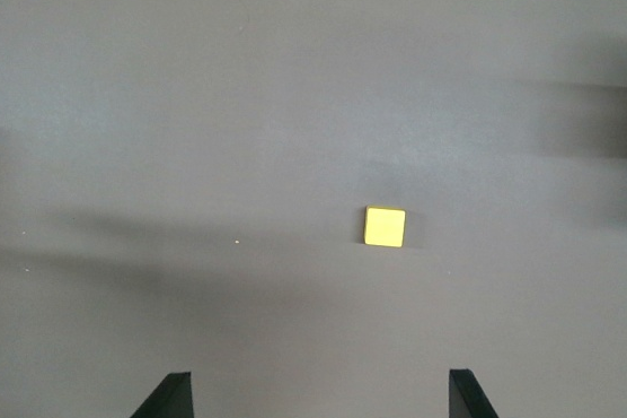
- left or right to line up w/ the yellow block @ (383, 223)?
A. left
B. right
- B
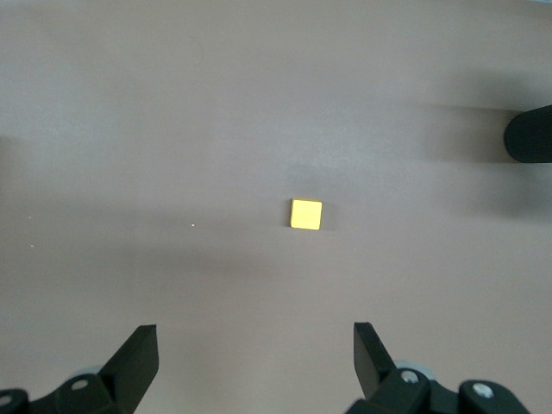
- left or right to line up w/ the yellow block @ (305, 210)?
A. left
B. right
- B
